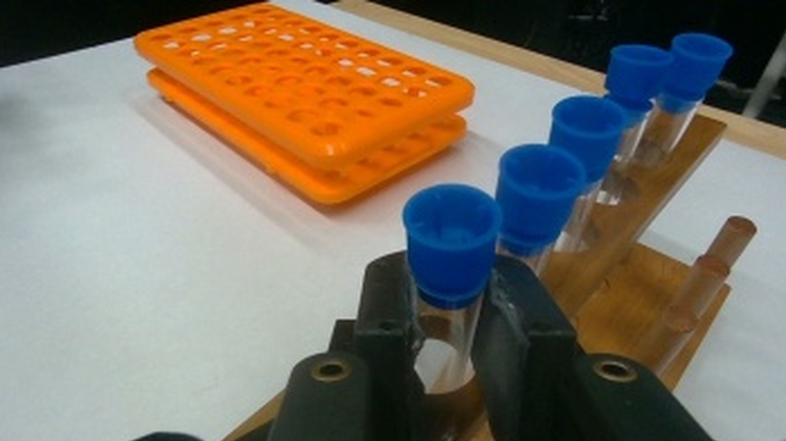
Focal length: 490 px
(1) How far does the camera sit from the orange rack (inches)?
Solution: Roughly 11.3in.
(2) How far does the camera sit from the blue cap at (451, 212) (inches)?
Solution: Roughly 3.0in.
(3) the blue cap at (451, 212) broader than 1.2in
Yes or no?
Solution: No.
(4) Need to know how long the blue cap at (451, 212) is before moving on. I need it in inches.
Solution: Roughly 0.8in.
